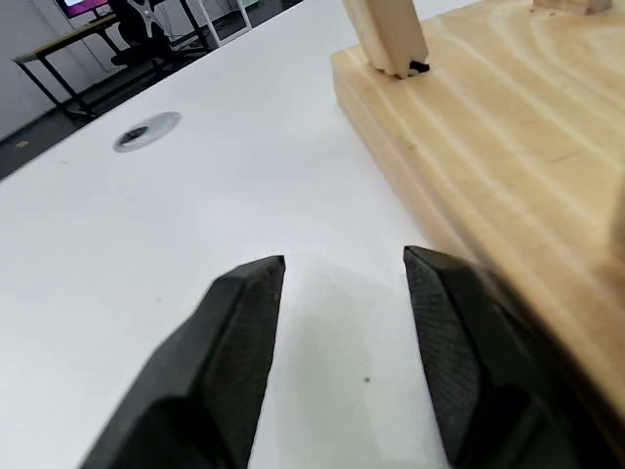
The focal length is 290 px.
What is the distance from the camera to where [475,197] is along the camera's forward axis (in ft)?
0.312

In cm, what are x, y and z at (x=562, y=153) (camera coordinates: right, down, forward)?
(8.1, -3.3, 10.1)

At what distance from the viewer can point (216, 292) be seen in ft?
0.223

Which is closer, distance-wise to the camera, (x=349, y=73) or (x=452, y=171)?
(x=452, y=171)

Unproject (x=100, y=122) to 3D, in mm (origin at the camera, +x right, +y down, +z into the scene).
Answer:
(-263, -146, 340)

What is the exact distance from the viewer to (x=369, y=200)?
148 millimetres

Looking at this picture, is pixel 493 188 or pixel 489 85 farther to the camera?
pixel 489 85

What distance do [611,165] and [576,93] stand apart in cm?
4.9

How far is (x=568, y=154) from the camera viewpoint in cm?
10.1

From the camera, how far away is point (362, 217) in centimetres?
14.2

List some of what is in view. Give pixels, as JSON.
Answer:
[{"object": "black office chair", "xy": [137, 21]}, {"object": "dark-legged desk", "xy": [58, 45]}]

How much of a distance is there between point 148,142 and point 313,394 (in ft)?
0.917

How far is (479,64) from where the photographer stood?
16.0cm

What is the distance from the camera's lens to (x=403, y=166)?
0.128 metres

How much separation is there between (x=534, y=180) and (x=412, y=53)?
0.108m

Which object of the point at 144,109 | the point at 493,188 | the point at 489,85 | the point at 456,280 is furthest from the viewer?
the point at 144,109

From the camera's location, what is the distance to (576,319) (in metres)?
0.067

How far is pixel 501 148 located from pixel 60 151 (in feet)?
1.338
